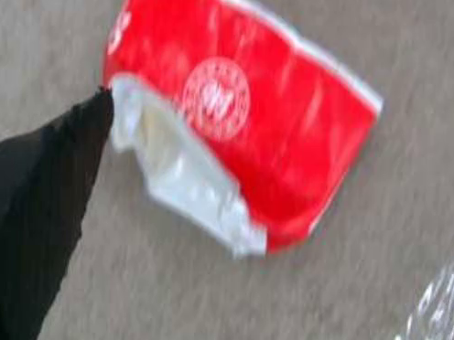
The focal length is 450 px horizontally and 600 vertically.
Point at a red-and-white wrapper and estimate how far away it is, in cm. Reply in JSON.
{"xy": [246, 122], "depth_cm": 24.8}
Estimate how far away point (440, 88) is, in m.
0.262
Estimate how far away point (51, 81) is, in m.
0.278
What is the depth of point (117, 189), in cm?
26.6
